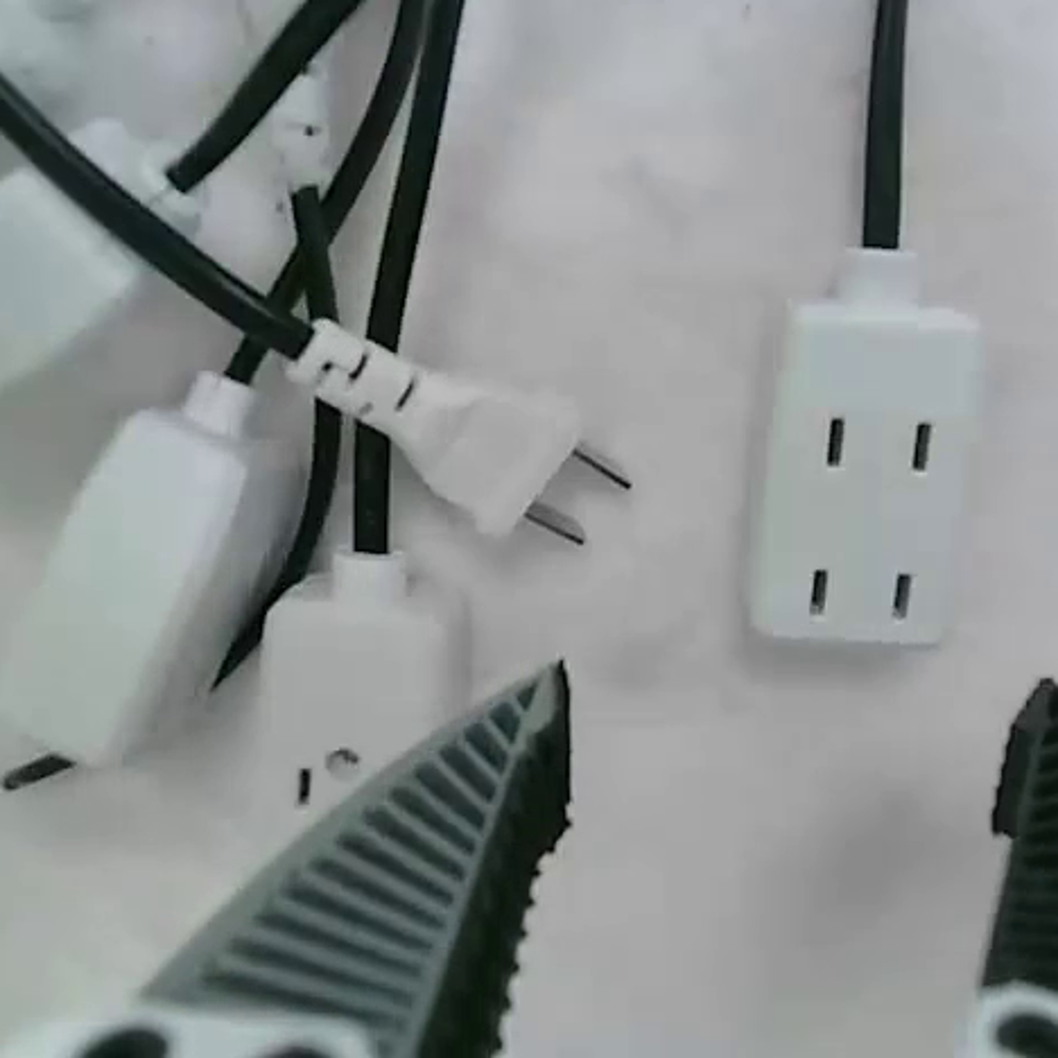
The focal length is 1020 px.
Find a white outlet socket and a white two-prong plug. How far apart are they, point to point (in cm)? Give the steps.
White outlet socket: at (866, 475), depth ≈ 15.3 cm
White two-prong plug: at (475, 441), depth ≈ 14.8 cm
Gap in the image plane ≈ 5.8 cm
Depth gap = 15.3 - 14.8 = 0.5 cm
Total distance = sqrt(gap in the image plane^2 + depth gap^2) = sqrt(5.8^2 + 0.5^2) = 5.8 cm
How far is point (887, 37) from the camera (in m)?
0.14
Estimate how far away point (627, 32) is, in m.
0.15
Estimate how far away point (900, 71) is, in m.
0.14
